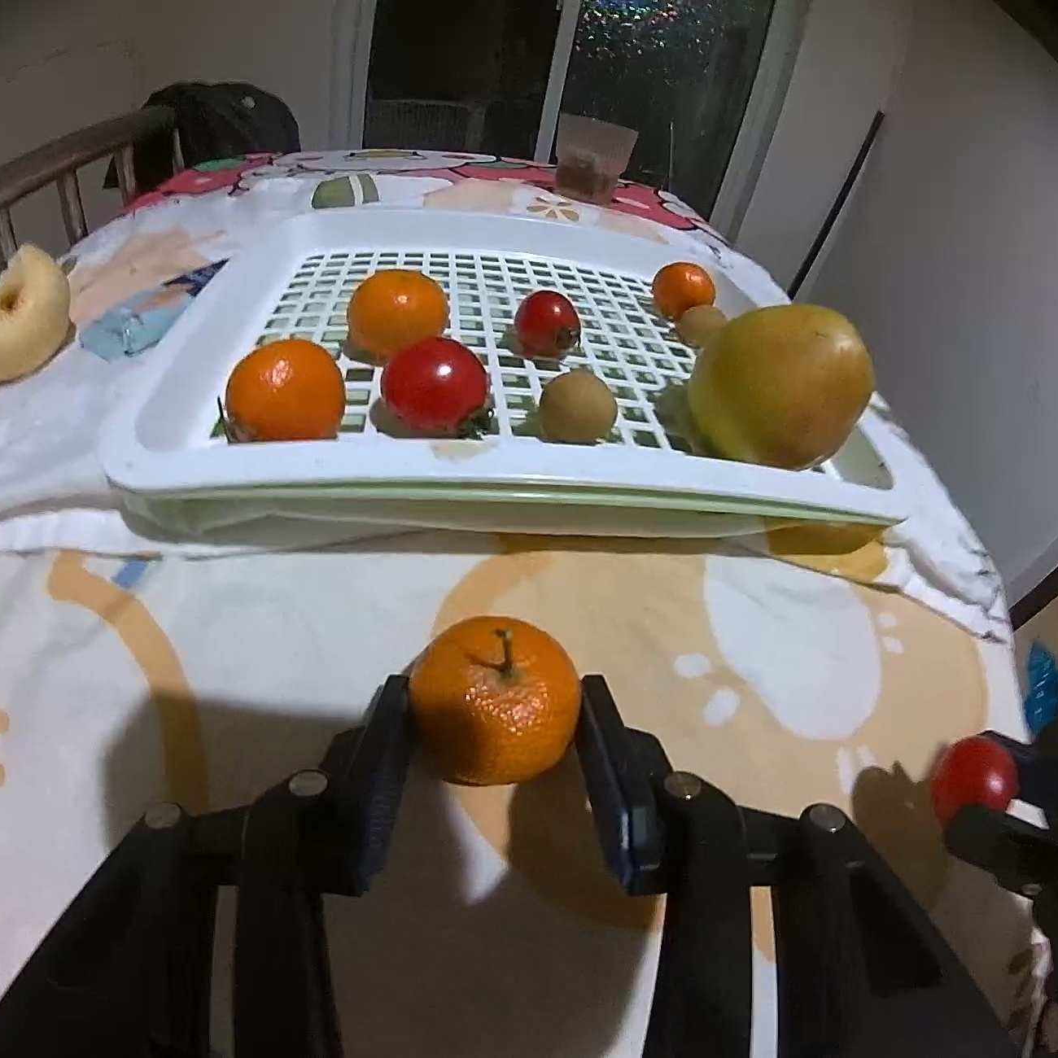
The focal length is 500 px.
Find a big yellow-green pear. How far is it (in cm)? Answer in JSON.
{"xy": [782, 397], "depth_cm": 14.3}
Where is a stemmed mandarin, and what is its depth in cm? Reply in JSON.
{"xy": [495, 713], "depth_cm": 9.8}
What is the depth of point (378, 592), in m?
0.146
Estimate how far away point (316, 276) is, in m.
0.238
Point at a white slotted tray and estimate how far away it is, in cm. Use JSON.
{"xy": [501, 483], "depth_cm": 12.4}
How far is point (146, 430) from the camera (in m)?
0.128
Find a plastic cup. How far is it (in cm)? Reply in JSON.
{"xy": [595, 168], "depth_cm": 40.9}
